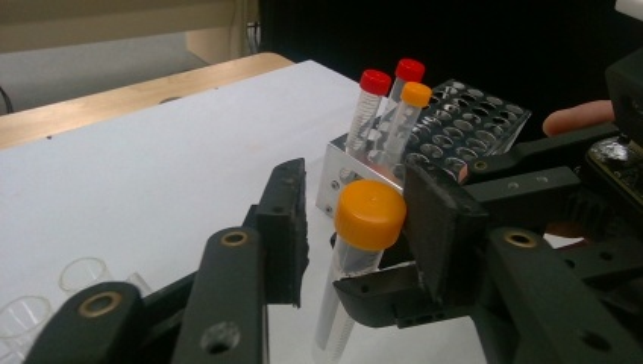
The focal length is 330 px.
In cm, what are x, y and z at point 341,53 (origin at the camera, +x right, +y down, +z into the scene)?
(7.8, -48.0, 122.9)

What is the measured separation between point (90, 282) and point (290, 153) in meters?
0.263

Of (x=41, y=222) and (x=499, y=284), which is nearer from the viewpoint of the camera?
(x=499, y=284)

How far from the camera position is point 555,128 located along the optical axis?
0.161 metres

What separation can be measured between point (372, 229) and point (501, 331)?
4.0cm

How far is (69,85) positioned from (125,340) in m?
2.145

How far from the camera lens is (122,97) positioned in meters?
0.442

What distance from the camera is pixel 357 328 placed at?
0.758 ft

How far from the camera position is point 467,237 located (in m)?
0.069

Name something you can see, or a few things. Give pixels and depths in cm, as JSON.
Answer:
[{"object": "perforated metal rack", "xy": [454, 137], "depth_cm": 30.7}, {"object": "orange-capped tube", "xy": [357, 257], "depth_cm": 10.5}]

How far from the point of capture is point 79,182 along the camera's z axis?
29.3 cm

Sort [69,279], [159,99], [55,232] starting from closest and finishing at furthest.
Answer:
[69,279] < [55,232] < [159,99]

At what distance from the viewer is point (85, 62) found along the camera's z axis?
1.902 m

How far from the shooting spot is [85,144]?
331 mm

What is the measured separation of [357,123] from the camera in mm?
259

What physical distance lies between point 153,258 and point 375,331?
0.566 feet

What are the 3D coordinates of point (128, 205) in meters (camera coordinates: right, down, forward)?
(-0.166, 0.020, 0.282)

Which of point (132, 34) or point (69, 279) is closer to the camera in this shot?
point (69, 279)
